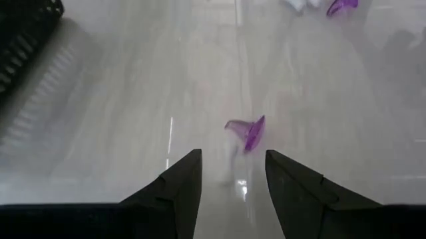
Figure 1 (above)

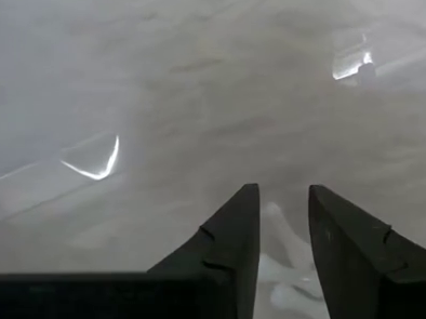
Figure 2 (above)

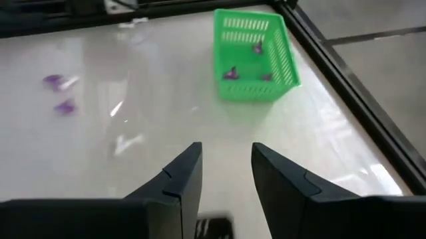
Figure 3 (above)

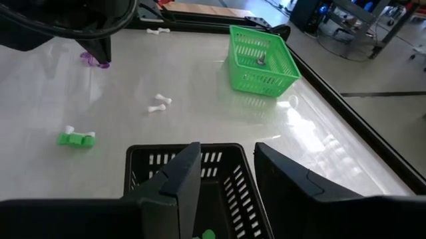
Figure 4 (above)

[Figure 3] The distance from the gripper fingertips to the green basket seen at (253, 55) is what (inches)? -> 12.0
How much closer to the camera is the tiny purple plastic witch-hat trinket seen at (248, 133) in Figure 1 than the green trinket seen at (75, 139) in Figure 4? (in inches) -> 3.8
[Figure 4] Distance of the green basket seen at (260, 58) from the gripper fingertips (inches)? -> 15.6
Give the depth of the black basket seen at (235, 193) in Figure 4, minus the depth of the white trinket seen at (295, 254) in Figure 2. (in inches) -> 3.9
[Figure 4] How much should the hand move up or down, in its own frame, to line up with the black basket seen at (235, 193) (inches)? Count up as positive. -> -3.7
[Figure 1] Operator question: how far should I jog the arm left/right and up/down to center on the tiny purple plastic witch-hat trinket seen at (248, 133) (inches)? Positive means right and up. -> [0.4, 0.1]
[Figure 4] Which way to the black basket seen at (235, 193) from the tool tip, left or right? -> right
